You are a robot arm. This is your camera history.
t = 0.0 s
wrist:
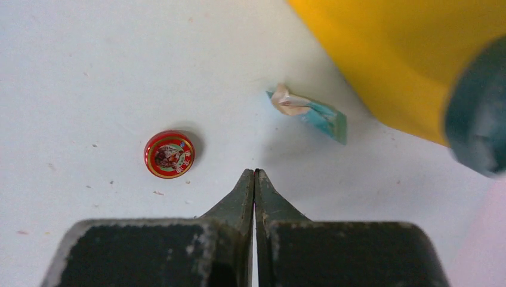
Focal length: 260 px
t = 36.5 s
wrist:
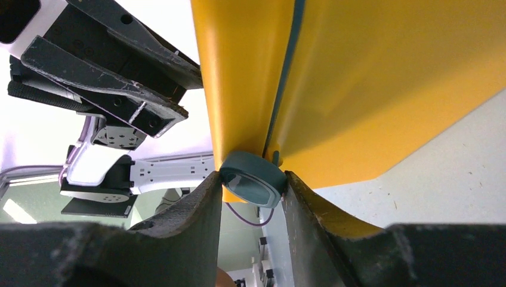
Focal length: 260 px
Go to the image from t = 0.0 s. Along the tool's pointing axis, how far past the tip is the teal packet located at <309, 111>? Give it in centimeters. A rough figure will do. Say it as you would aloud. Four centimetres.
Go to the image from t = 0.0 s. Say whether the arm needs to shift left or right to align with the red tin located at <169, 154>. Left.
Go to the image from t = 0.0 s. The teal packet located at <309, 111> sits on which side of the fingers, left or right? Right.
